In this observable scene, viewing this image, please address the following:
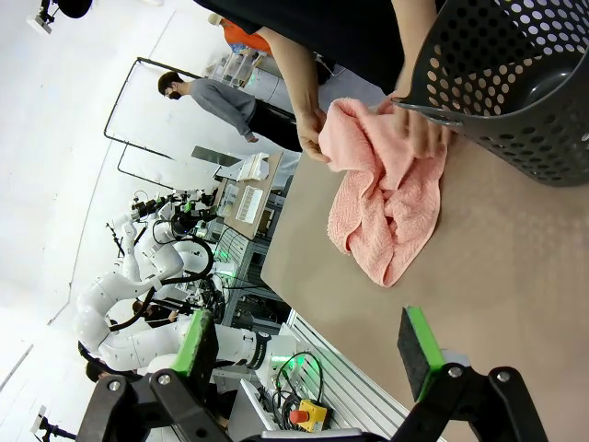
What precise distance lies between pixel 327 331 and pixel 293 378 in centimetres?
42.8

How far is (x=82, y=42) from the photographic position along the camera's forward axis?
3.04m

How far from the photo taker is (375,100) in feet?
8.92

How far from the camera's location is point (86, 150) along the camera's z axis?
11.201 ft

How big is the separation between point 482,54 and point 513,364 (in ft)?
1.35

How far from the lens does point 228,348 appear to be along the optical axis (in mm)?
988

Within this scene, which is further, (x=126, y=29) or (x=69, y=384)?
(x=126, y=29)

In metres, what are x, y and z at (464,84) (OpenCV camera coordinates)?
(0.237, -0.200, 0.397)

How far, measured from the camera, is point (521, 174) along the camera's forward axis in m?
0.39

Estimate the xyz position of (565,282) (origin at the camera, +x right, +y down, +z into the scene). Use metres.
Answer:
(0.316, 0.065, 0.294)

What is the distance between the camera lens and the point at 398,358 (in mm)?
503

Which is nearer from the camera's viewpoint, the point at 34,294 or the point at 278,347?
the point at 278,347

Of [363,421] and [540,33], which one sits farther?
[363,421]

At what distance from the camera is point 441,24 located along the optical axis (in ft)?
1.15

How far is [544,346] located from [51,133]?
4551mm

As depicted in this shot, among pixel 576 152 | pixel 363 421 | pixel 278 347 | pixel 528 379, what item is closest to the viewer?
pixel 576 152

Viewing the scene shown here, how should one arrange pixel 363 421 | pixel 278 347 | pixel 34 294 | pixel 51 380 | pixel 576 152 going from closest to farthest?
1. pixel 576 152
2. pixel 363 421
3. pixel 278 347
4. pixel 51 380
5. pixel 34 294

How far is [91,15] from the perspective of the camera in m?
2.98

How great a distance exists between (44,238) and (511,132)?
465.1 cm

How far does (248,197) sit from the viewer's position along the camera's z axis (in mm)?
2402

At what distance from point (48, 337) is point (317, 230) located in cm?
427.1

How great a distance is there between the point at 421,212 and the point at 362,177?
14.5 cm

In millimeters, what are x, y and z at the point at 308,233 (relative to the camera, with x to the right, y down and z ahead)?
(39, 19, 969)
